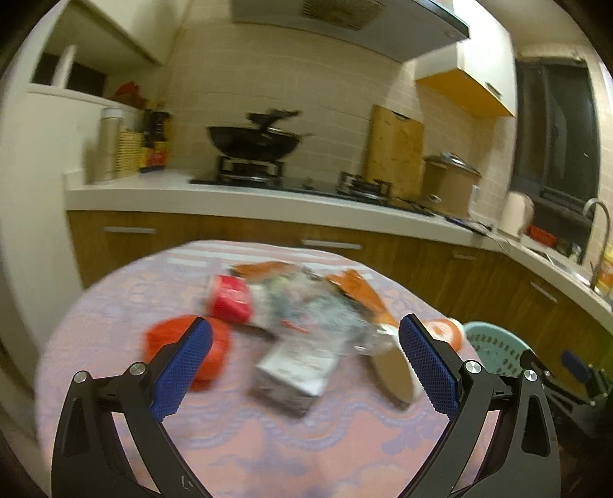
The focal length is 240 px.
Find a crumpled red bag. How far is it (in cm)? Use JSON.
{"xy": [164, 336], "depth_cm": 16.9}
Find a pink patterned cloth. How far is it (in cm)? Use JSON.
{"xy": [238, 440], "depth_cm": 13.9}
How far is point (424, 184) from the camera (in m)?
0.862
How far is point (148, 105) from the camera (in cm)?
58.7
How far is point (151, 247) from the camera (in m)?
0.455
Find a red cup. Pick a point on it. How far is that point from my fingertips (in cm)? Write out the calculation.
Where the fingertips would meet: pixel (306, 315), depth ≈ 13.1 cm
Red cup: pixel (229, 299), depth ≈ 25.1 cm
Forward = object depth − fingertip depth = 25.1 − 13.1 = 12.0 cm
Right of the fingertips ≈ -8.6 cm
Down from the fingertips ≈ 1.6 cm
Total distance = √(forward² + right² + down²) = √(12.0² + (-8.6)² + 1.6²) = 14.8 cm
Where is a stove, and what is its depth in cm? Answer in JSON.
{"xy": [308, 185], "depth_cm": 61.5}
